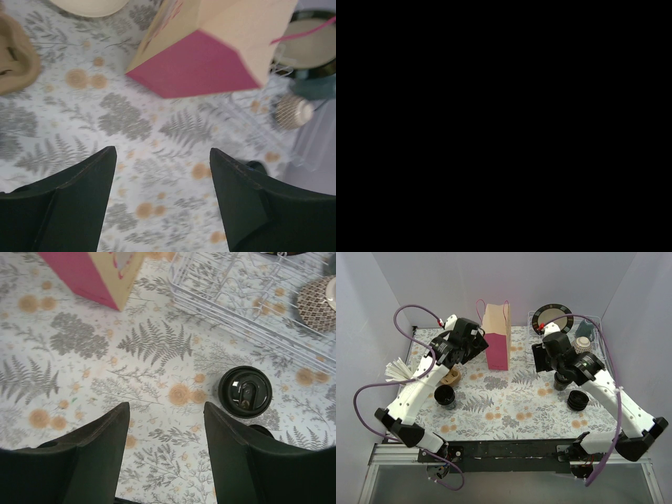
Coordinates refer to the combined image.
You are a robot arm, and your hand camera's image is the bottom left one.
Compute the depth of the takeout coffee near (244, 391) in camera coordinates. The scene depth at the takeout coffee near (244, 391) is 0.333 metres.
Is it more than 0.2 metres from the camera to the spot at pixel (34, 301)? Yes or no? Yes.
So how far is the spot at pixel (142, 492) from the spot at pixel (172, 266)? distance from the spot at pixel (142, 492) to the spot at pixel (172, 266) is roughly 0.483 metres
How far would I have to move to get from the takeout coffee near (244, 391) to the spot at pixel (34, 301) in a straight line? Taking depth into account, the takeout coffee near (244, 391) and the spot at pixel (34, 301) are 0.453 metres apart.
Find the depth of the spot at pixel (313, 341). The depth of the spot at pixel (313, 341) is 0.455 metres.
